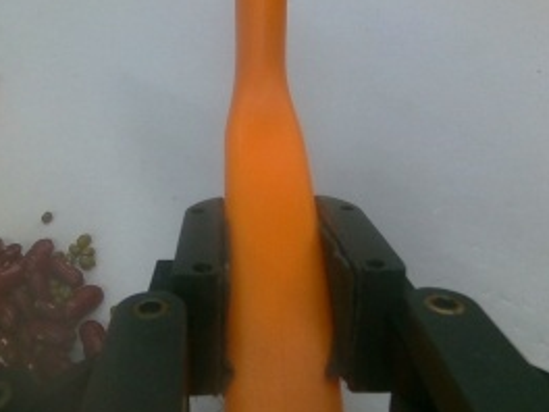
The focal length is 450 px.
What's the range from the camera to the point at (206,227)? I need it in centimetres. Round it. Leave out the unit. 9
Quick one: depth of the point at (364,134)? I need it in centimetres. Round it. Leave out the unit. 21
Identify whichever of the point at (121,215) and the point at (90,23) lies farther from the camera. point at (90,23)
